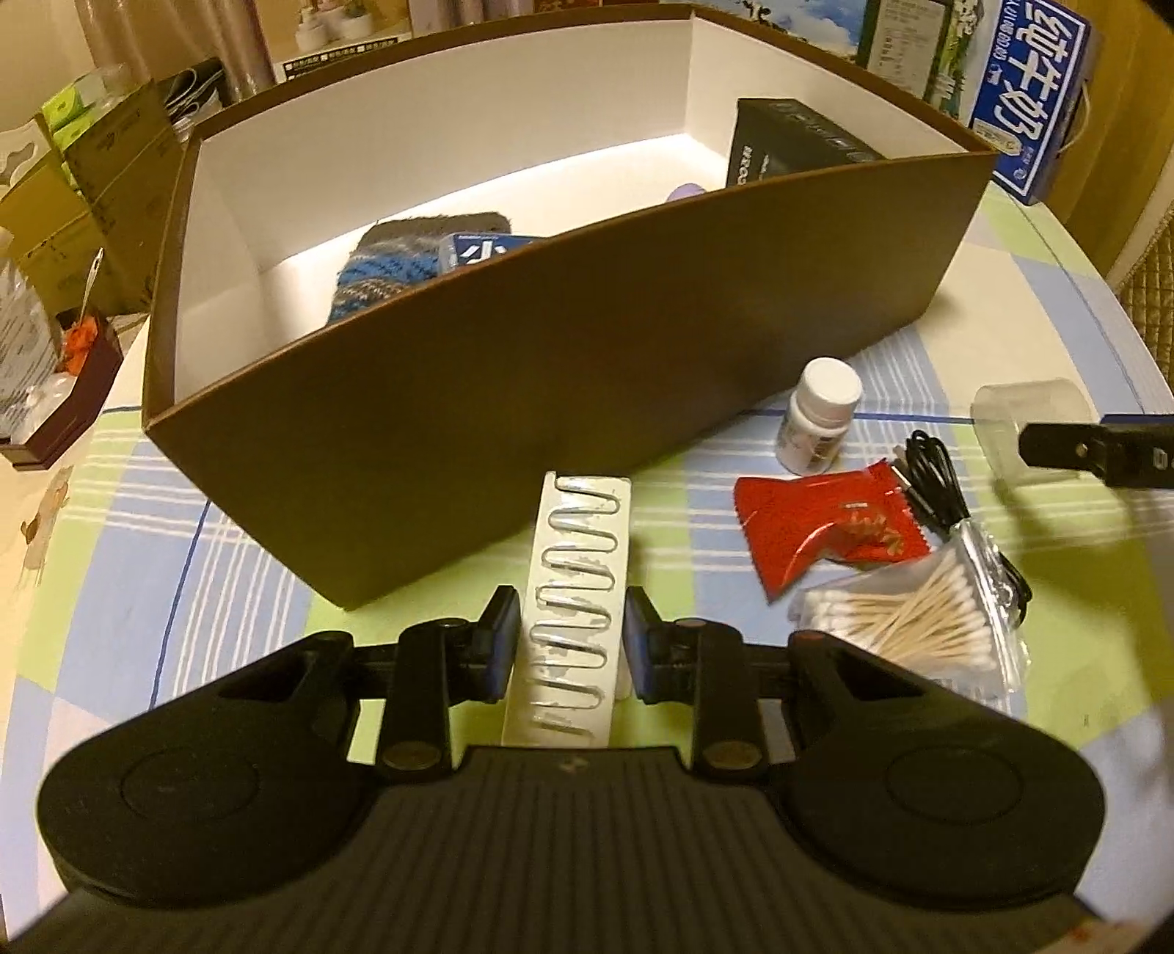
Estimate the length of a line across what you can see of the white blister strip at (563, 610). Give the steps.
Physical span: about 2.4 cm
Edges: (525, 605), (622, 619)
Span in pixels = sqrt((622 - 525)^2 + (619 - 605)^2) = 98 px
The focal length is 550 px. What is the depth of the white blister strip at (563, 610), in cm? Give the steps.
Distance from the camera = focal length * physical span / span in pixels = 550 * 2.4 / 98 = 13.5 cm
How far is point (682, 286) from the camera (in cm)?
14.4
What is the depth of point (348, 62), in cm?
22.6
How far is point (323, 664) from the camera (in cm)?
8.1
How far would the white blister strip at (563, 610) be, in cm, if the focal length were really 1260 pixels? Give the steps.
Distance from the camera = focal length * physical span / span in pixels = 1260 * 2.4 / 98 = 30.9 cm
